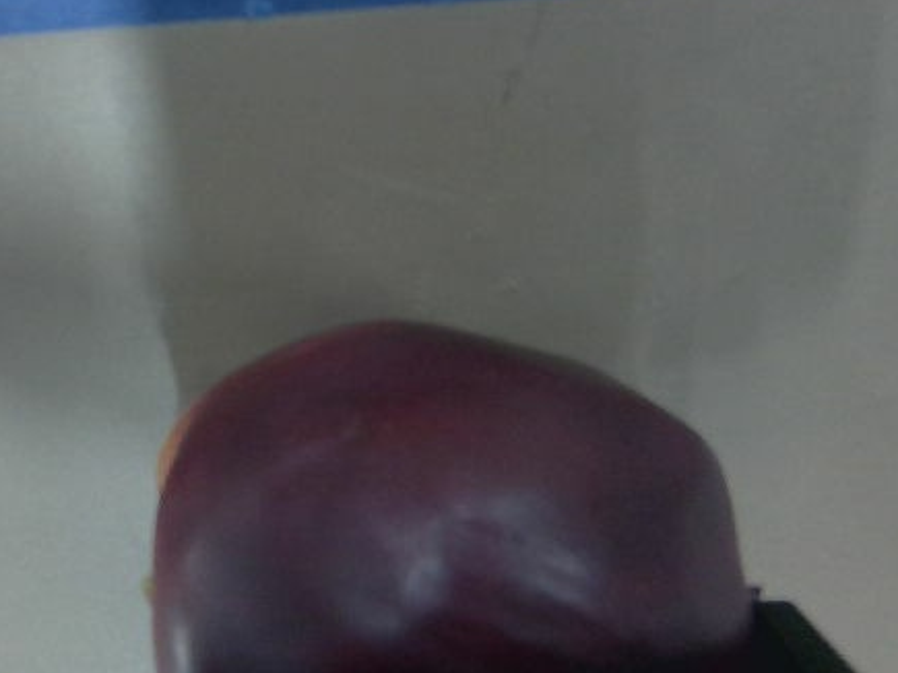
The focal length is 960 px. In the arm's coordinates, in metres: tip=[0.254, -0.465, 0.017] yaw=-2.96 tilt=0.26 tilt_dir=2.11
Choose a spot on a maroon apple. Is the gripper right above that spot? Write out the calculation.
Maroon apple: at (444, 554)
Going straight down, the gripper lands at: (412, 530)
Gap right in the image ≈ -0.002 m
Gap up in the image ≈ 0.031 m, after correcting for the viewing angle (in raw pixels, the point is below the landing spot)
Image right, in the arm's axes = (cos(yaw), sin(yaw)) = (cos(-2.96), sin(-2.96)) = (-0.984, -0.181)
Image up, in the arm's axes = (-sin(yaw), cos(yaw)) = (0.181, -0.984)
Move = gap right × image right + gap up × image up = -0.002 × (-0.984, -0.181) + 0.031 × (0.181, -0.984) = (0.008, -0.030) m
Target = tip + move = (0.254, -0.465) + (0.008, -0.030) = (0.262, -0.495) m
Length of the move = √(0.008² + (-0.030)²) = 0.031 m
Lined up (within 0.02 m)? 0.031 ≥ 0.02, so no
